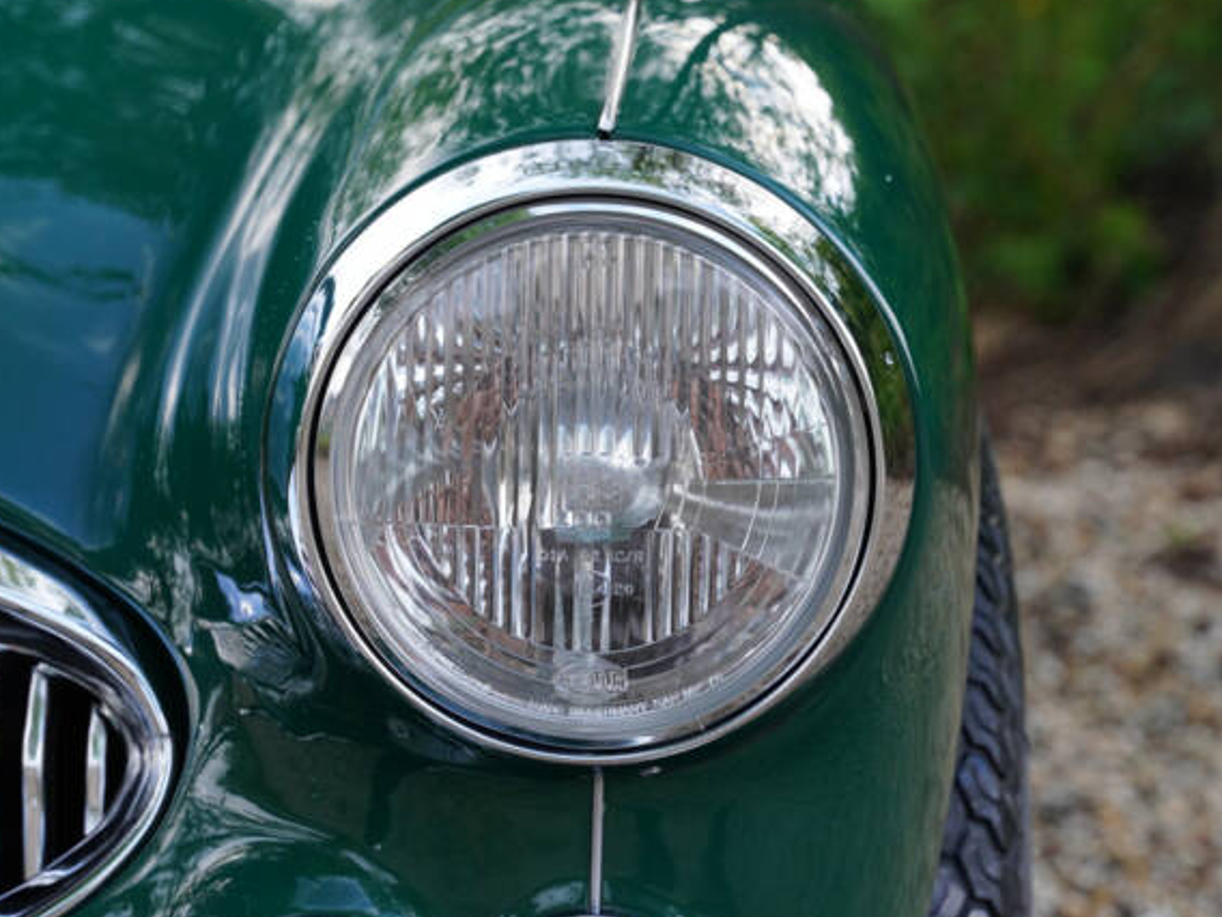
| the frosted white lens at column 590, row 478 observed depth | 38.7 inches |
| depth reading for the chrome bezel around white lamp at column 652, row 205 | 38.3 inches |
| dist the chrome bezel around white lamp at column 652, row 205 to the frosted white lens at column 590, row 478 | 3.5 inches |
